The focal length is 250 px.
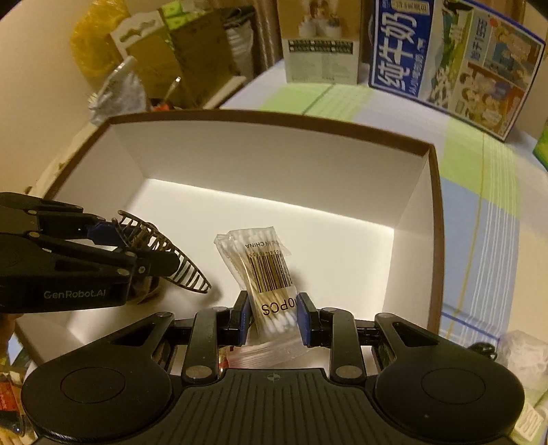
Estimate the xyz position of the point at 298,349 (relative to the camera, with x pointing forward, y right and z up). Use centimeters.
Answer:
(13.7, 1.4, -6.5)

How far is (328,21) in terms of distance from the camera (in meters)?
0.29

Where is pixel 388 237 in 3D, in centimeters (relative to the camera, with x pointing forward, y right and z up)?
(24.8, 11.9, 0.0)

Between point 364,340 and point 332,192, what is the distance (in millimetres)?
175

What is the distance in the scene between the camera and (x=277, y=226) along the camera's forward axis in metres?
0.27

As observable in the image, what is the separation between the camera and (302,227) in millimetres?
267

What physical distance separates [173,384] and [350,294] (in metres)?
0.20

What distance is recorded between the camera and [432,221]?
0.13 metres

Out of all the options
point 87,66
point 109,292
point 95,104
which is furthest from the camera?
point 87,66

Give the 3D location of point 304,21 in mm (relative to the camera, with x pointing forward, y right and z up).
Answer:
(301, 48, 348)

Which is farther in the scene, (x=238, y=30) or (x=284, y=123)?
(x=238, y=30)

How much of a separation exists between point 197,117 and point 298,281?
0.18 m

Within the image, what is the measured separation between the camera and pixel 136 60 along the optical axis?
69.0 centimetres

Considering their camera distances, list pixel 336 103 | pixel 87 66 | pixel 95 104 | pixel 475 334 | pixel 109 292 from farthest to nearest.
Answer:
pixel 87 66, pixel 95 104, pixel 336 103, pixel 475 334, pixel 109 292

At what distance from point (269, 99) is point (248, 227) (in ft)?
0.84

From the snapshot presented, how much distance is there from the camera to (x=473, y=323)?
19.0cm

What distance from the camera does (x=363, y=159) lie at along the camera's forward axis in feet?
0.63

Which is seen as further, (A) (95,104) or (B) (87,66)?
(B) (87,66)

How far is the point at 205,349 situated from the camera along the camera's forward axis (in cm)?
6.8

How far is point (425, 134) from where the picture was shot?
32.0cm

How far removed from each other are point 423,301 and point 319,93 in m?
0.40

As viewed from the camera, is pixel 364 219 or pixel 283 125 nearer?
pixel 283 125

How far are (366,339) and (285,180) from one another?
7.42 inches
